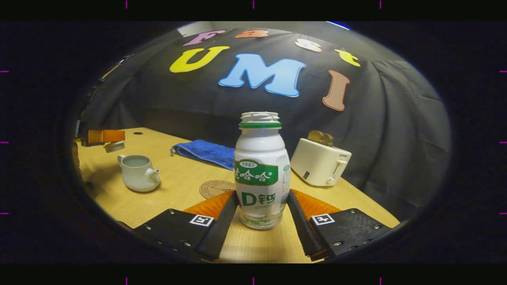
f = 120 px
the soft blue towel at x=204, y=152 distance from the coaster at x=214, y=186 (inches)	7
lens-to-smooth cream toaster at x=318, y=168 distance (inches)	13
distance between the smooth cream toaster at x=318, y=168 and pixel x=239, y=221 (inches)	11
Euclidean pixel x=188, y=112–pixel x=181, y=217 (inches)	24
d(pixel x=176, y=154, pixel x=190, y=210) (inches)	13
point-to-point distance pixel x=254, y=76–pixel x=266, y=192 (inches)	21
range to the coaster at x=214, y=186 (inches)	9
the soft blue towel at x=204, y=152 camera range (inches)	14
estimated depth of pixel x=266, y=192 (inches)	4
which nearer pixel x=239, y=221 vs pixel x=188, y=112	pixel x=239, y=221
